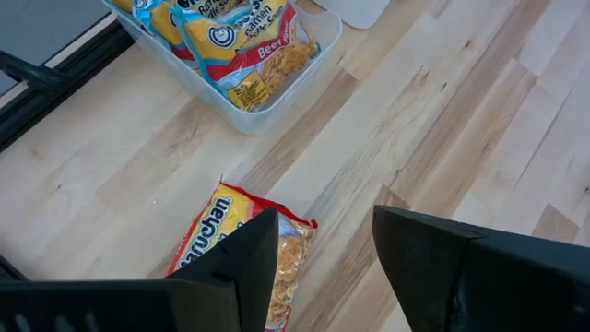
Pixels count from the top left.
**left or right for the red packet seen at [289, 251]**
left

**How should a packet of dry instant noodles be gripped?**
Gently, to avoid crushing the noodles.

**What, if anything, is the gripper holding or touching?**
The gripper's fingers are open and don't appear to be holding anything.

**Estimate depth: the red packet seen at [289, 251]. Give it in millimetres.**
271

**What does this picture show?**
A dark two-fingered gripper is above a wooden surface with a packet of Maruchan noodles on it and a clear plastic bin of similar packets nearby.

